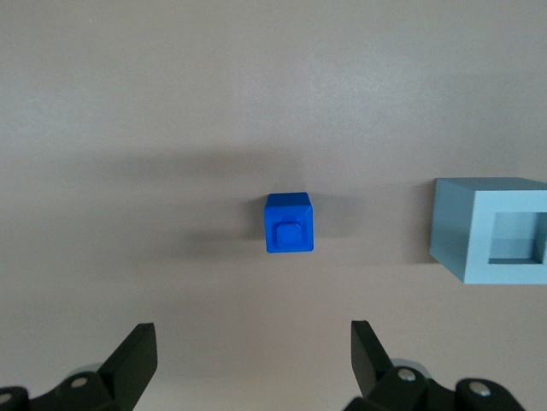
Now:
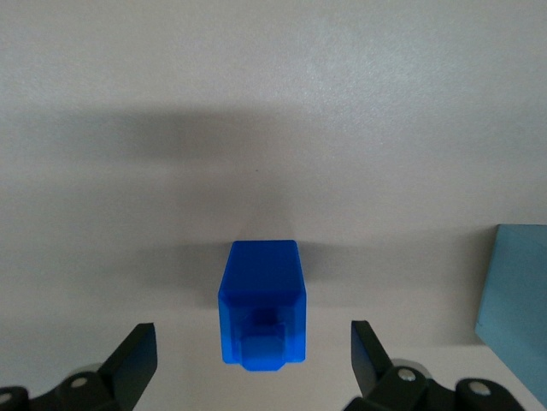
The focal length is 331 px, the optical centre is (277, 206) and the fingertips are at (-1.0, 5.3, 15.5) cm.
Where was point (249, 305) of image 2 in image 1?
[280, 214]
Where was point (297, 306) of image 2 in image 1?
[307, 213]
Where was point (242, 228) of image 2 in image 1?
[273, 185]
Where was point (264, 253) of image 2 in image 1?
[288, 197]
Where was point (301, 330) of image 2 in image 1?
[310, 227]
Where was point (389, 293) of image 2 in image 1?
[369, 226]
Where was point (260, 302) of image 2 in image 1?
[286, 212]
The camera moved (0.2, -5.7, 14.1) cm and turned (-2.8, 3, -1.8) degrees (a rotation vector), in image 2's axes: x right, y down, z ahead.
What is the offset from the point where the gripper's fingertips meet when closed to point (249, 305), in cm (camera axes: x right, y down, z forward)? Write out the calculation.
Match in image 1: (280, 214)
Lens distortion: small
Corrected for the turn = (280, 214) rotated by (2.8, -3, 1.8) degrees = (263, 198)
Disparity in y = 198 - 305 = -107 px
Pixels from centre = 198 - 206 = -8 px
Depth = (focal length * move down - pixels from centre * move ahead) / disparity = (331 * (-5.7) - (-8) * 14.1) / (-107) = (-1886.7 - (-112.8)) / (-107) = -1773.9 / (-107) = 16.6 cm
Right of the camera = (x - centre x) * depth / focal length = (249 - 277) * 16.6 / 331 = -1.4 cm
Down from the camera = (y - centre y) * depth / focal length = (305 - 206) * 16.6 / 331 = 5.0 cm
From the fingertips = (right, down, depth) - fingertips = (-1.4, 5.0, 16.6) - (-1.0, 5.3, 15.5) = (-0.4, -0.3, 1.1) cm
Is that point where the fingertips would close? maybe
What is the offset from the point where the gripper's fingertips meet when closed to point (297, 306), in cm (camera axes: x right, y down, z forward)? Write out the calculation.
Match in image 1: (307, 213)
Lens distortion: small
Corrected for the turn = (307, 213) rotated by (2.8, -3, 1.8) degrees = (290, 197)
Disparity in y = 197 - 306 = -109 px
Pixels from centre = 197 - 206 = -9 px
Depth = (focal length * move down - pixels from centre * move ahead) / disparity = (331 * (-5.7) - (-9) * 14.1) / (-109) = (-1886.7 - (-126.9)) / (-109) = -1759.8 / (-109) = 16.1 cm
Right of the camera = (x - centre x) * depth / focal length = (297 - 277) * 16.1 / 331 = 1.0 cm
Down from the camera = (y - centre y) * depth / focal length = (306 - 206) * 16.1 / 331 = 4.9 cm
From the fingertips = (right, down, depth) - fingertips = (1.0, 4.9, 16.1) - (-1.0, 5.3, 15.5) = (2.0, -0.4, 0.6) cm
Is that point where the fingertips would close? maybe
